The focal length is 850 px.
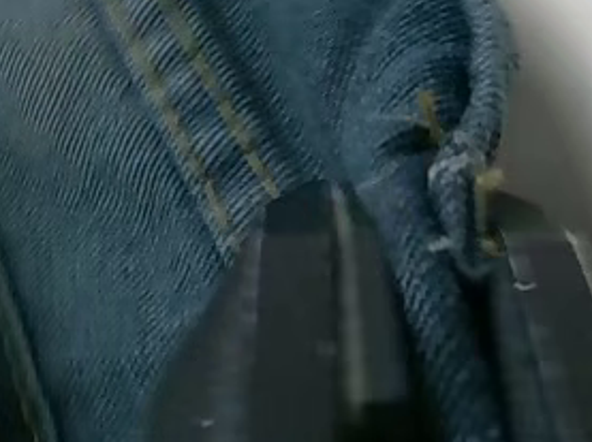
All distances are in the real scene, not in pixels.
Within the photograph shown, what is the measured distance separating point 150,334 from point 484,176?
0.162 feet

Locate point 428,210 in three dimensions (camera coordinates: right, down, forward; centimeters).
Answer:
(1.2, -0.1, 7.6)

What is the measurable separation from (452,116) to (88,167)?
0.05 metres

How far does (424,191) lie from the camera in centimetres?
7.8

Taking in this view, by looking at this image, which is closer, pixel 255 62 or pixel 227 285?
pixel 227 285

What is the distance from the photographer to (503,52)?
8.5cm

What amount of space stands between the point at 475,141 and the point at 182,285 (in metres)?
0.04

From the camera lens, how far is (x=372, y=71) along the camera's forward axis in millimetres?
93

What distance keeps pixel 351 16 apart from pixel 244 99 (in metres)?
0.02

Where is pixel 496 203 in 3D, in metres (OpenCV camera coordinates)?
(0.019, -0.002, 0.079)

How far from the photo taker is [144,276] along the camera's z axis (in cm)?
10.8

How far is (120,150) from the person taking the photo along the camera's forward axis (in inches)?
4.41

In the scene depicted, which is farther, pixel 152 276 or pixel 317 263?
pixel 152 276

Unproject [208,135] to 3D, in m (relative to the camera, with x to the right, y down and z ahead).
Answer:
(-0.011, -0.011, 0.106)

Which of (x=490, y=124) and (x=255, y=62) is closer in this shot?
(x=490, y=124)

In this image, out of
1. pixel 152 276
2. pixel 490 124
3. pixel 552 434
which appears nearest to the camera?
pixel 552 434

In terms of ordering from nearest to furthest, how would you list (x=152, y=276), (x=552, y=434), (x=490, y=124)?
(x=552, y=434), (x=490, y=124), (x=152, y=276)

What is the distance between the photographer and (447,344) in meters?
0.07

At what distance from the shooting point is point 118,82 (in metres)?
0.11

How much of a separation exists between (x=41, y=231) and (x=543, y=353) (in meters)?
0.08

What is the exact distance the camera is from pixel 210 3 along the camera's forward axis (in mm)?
113

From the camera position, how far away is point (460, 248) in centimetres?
7.2

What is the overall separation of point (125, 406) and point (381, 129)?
4.9 centimetres
